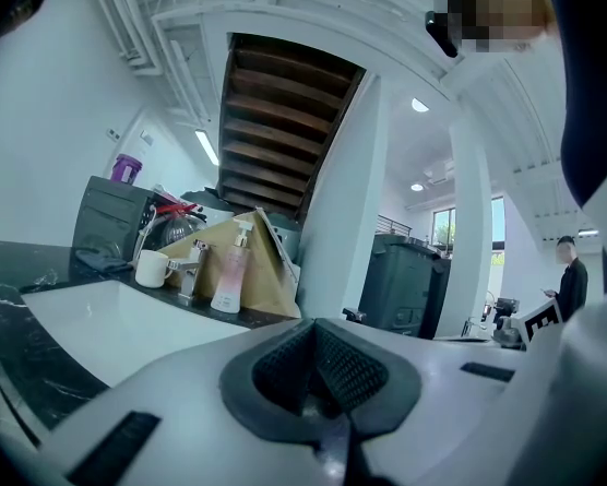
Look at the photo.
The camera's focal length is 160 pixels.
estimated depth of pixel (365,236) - 0.81 meters
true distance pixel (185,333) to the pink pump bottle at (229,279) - 0.19 meters
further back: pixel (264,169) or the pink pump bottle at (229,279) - Pixel (264,169)
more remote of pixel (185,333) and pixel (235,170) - Pixel (235,170)
